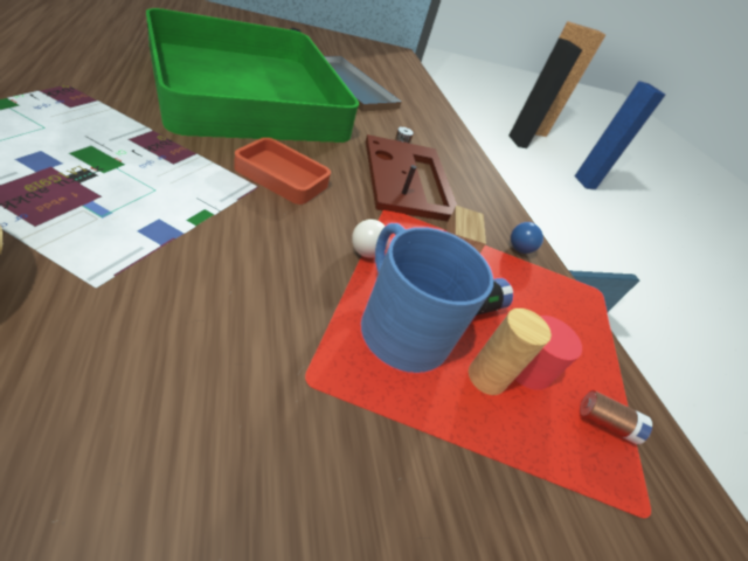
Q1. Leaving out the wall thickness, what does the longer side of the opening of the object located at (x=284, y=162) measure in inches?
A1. 3.7

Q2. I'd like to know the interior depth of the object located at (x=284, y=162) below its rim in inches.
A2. 0.6

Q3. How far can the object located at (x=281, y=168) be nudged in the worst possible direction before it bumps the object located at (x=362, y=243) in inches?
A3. 3.2

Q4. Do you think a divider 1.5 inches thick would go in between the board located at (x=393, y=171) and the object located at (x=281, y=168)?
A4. yes

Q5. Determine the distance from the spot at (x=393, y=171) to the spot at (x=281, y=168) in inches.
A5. 6.0

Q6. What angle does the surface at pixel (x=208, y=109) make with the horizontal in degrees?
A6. 90

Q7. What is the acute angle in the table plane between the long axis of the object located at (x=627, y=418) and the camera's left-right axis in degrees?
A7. 23

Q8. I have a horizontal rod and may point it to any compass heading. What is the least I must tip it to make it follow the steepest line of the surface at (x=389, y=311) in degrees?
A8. 90

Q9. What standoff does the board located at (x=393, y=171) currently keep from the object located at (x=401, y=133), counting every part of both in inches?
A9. 0.4

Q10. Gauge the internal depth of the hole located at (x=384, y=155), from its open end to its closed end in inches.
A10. 0.3

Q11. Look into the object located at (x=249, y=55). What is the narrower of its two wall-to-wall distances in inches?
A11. 9.9

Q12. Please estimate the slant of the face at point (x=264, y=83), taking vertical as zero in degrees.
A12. 90

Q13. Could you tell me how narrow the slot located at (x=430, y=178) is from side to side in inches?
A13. 1.2

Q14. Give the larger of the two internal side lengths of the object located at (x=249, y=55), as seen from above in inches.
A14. 11.2

